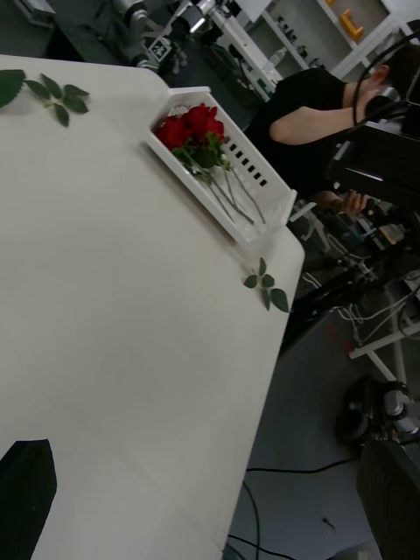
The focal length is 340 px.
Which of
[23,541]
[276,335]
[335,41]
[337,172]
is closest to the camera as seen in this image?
[23,541]

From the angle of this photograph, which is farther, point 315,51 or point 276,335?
point 315,51

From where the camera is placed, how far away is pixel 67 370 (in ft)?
1.221

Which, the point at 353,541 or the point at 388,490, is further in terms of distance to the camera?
the point at 353,541

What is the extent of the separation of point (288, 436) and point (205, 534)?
61.92 inches

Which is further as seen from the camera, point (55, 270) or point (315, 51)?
point (315, 51)

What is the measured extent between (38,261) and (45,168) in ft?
0.558

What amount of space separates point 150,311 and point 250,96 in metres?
4.739

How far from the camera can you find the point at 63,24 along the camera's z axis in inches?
76.98

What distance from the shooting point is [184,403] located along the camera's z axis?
17.99 inches

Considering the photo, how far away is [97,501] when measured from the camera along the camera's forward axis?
0.326 metres

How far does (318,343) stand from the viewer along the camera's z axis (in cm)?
256.3

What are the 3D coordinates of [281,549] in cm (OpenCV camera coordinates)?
(30.3, 111.7, 140.7)

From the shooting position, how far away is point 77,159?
56.4 cm

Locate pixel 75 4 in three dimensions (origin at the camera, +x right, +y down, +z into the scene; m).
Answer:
(-1.012, -2.108, 2.594)

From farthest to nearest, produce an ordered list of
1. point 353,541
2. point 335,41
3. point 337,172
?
point 335,41 → point 353,541 → point 337,172

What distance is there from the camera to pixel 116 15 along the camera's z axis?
6.029 ft

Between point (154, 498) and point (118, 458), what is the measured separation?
5.9cm

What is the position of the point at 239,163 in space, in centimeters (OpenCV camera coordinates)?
(8.4, -31.5, 92.1)

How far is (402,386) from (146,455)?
2500mm

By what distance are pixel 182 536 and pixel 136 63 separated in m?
2.332

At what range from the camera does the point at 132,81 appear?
85.9cm

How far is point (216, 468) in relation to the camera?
43.9 centimetres
